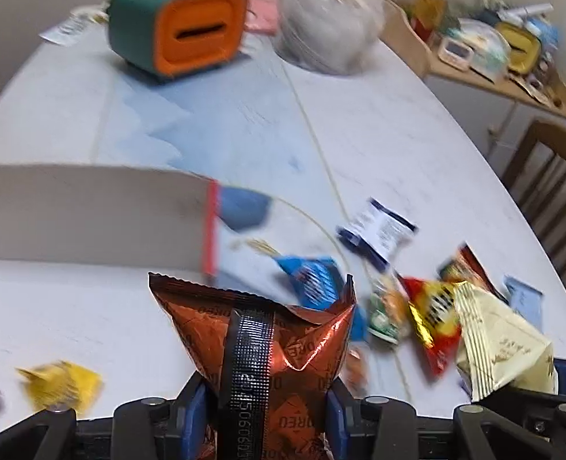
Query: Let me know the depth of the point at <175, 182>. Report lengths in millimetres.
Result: Roughly 321 mm.
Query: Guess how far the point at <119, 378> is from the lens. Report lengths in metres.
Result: Roughly 0.301 m.
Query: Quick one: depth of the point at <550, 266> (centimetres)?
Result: Roughly 52.7 cm.
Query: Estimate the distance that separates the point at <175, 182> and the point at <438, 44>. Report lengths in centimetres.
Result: Roughly 90.3 cm.
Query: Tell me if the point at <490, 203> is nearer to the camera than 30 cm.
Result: Nope.
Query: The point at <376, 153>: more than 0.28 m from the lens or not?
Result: Yep.
